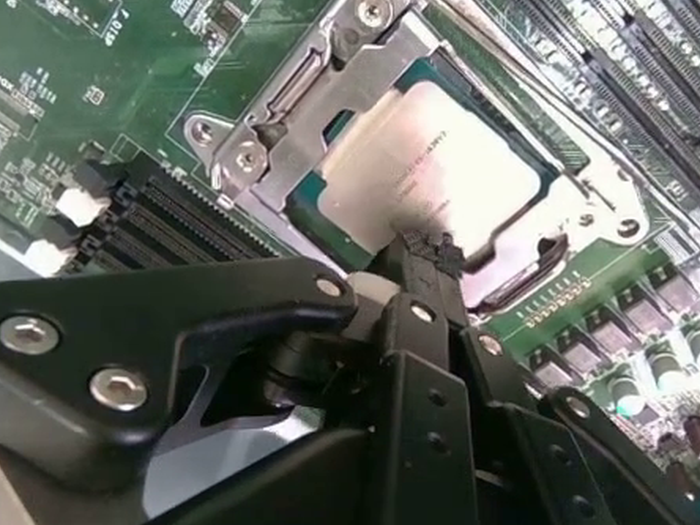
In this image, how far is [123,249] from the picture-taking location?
0.178 metres

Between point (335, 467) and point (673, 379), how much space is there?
0.132 metres

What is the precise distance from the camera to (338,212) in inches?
6.26

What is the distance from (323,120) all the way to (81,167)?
0.058 meters

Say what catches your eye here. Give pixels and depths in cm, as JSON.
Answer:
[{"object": "thin metal lever rod", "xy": [535, 78], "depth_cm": 13.9}, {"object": "cpu cover", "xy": [346, 70], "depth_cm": 14.0}]

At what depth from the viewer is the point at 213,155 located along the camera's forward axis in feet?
0.519

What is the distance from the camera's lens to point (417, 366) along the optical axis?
9.5 cm

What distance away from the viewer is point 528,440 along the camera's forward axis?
0.296 ft

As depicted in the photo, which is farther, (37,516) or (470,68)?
(470,68)

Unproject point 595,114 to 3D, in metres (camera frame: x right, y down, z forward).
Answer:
(0.056, -0.034, 0.142)

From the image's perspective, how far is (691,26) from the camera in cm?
12.9

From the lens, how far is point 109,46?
0.152 metres

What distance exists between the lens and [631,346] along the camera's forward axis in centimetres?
17.6

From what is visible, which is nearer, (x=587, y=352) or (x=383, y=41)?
(x=383, y=41)

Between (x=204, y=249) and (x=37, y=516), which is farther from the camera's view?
(x=204, y=249)

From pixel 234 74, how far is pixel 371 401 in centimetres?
9.2

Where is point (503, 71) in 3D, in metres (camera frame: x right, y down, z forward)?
(0.034, -0.042, 0.139)

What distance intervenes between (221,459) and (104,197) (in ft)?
0.270
